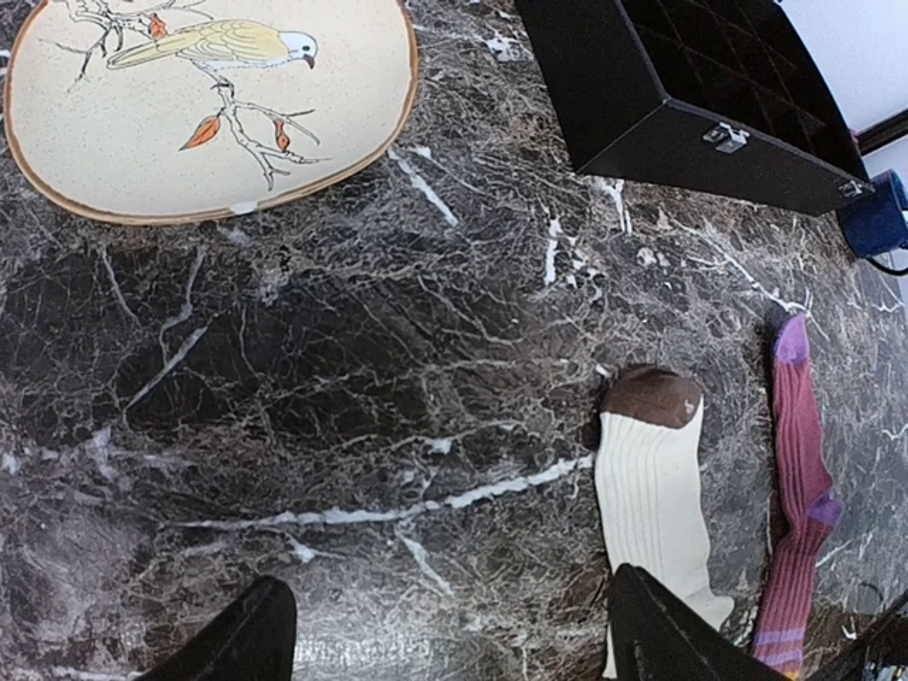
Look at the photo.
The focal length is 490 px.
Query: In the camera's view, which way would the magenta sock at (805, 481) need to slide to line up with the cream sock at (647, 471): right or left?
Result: Left.
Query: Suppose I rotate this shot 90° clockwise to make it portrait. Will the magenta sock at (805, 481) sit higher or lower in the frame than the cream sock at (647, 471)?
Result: Lower.
